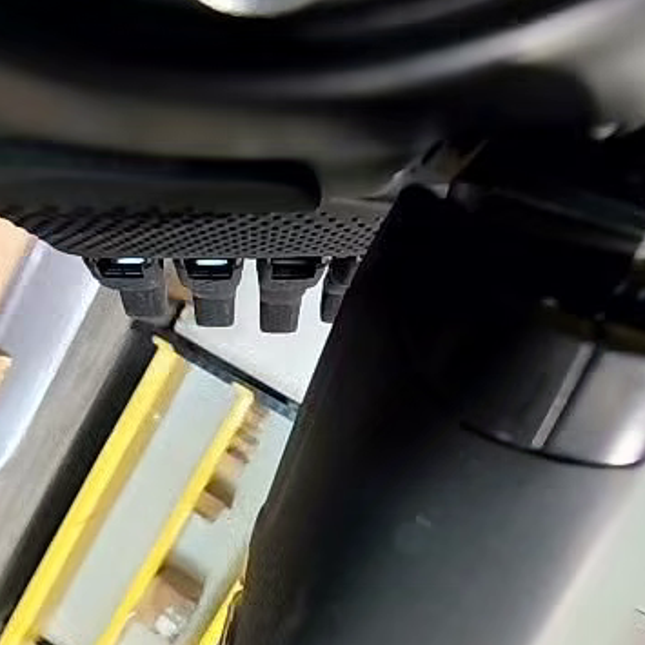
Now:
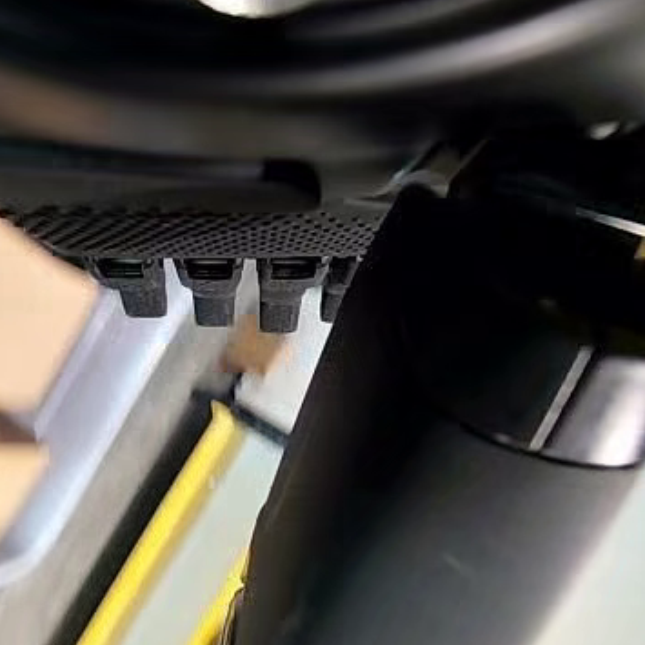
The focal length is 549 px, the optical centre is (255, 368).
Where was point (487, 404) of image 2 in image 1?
on the gripper
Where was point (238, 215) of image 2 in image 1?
on the gripper
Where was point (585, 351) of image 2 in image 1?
on the gripper
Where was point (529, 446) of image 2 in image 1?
on the gripper
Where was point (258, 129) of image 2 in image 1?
on the gripper
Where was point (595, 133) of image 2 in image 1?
on the gripper
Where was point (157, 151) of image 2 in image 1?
on the gripper
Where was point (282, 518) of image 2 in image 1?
on the gripper
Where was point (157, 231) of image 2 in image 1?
on the gripper
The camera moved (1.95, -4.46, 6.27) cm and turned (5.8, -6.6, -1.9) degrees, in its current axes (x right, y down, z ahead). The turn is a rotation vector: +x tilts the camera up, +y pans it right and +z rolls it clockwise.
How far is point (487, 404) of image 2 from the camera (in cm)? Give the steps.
Same point in image 1: it moves with the camera, so can't triangulate
Estimated depth ≈ 5.0 cm
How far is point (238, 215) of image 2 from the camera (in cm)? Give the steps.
Same point in image 1: it moves with the camera, so can't triangulate
Estimated depth ≈ 7.2 cm
